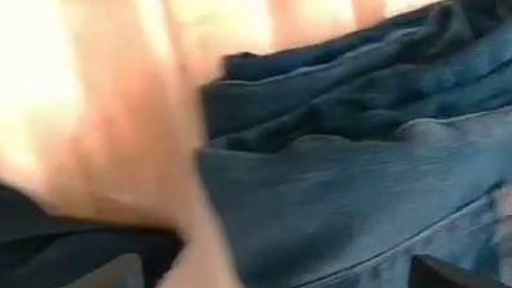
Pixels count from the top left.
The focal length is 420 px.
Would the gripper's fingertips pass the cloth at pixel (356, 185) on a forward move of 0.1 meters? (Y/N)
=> Y
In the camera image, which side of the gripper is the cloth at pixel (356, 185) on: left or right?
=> right
